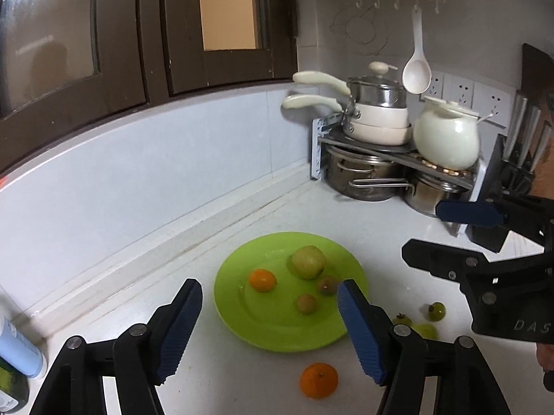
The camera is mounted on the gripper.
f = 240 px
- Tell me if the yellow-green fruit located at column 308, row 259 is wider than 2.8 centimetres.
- yes
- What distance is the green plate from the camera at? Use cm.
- 30.0 centimetres
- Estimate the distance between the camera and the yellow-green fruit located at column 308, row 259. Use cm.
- 33.4 centimetres
